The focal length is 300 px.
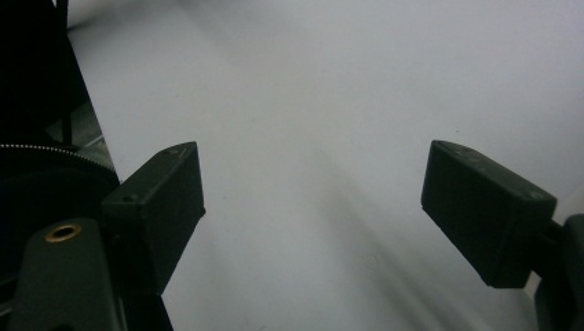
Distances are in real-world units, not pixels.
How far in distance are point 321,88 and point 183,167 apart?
0.474ft

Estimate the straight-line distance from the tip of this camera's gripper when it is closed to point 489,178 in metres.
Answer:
0.056

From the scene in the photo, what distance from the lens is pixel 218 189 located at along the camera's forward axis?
0.189m

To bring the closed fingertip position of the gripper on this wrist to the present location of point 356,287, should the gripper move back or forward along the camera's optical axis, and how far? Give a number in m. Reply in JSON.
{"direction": "forward", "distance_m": 0.027}

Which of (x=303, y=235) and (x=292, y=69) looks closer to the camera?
(x=303, y=235)

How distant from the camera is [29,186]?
0.589ft

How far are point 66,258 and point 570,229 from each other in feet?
0.349

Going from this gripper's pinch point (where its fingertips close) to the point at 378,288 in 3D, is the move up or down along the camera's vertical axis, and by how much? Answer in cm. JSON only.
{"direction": "down", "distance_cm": 4.8}

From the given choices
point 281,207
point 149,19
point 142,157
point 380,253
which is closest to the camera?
point 380,253

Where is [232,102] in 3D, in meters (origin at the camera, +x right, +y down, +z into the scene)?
(-0.045, -0.048, 0.228)

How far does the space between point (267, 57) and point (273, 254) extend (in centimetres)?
16.2

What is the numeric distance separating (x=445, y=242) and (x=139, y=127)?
22.9 cm

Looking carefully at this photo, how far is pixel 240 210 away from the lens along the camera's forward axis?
0.177 m

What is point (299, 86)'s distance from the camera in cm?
21.9

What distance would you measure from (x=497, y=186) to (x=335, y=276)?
91 millimetres

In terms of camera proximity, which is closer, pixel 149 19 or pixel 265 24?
pixel 265 24

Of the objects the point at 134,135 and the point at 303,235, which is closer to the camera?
the point at 303,235

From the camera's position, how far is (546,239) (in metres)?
0.068

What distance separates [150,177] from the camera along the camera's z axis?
7.9 centimetres

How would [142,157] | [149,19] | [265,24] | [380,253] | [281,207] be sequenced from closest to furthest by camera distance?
[380,253], [281,207], [142,157], [265,24], [149,19]

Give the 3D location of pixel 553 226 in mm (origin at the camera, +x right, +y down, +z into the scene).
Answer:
(61, 14, 69)

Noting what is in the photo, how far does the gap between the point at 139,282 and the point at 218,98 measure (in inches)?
7.14

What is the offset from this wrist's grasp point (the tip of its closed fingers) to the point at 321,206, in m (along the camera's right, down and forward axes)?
(0.008, 0.014, 0.053)

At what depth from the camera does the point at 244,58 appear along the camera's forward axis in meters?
0.253

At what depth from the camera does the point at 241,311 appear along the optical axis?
0.482ft

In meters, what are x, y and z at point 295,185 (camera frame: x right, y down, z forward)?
(0.003, 0.011, 0.176)

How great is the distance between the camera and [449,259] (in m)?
0.135
